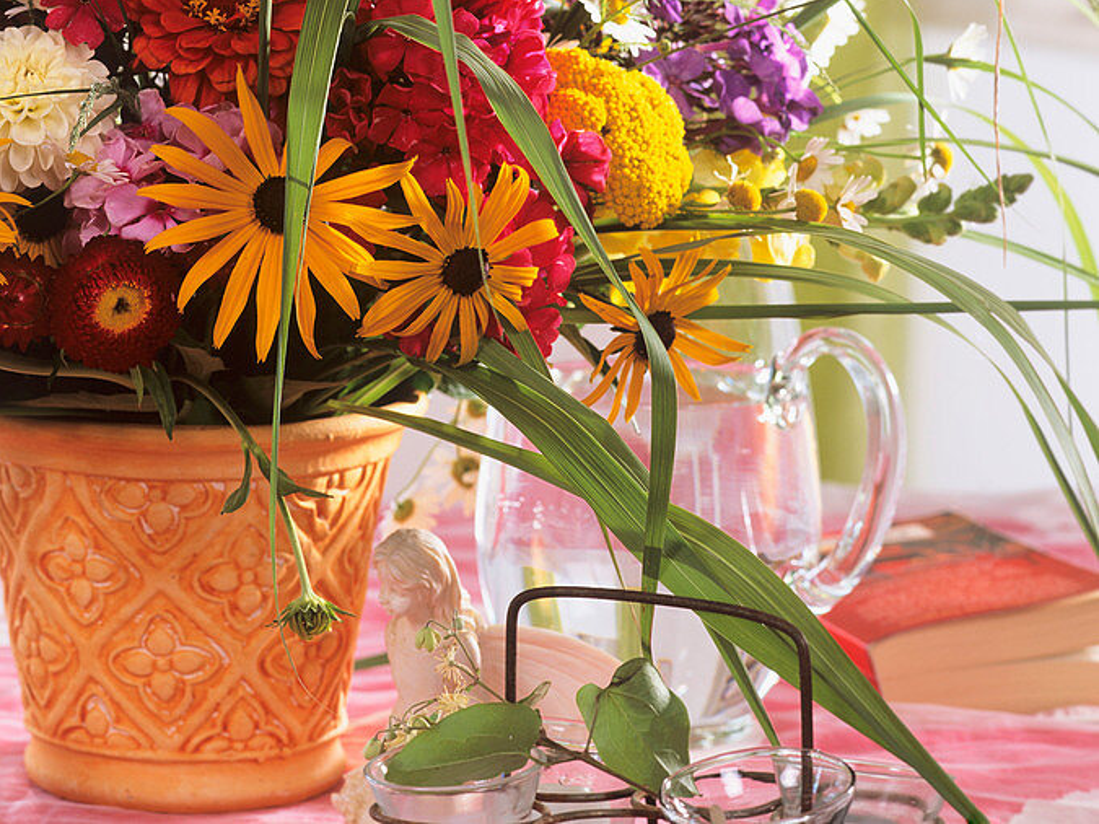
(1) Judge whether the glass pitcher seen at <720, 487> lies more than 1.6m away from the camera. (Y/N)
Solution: N
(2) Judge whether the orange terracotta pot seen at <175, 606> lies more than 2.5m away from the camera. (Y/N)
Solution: N
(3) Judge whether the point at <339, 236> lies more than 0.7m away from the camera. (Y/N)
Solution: Y
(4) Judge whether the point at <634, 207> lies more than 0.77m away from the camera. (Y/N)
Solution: Y
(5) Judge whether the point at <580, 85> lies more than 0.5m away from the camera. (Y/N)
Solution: Y
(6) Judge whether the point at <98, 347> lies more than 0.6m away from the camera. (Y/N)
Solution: Y
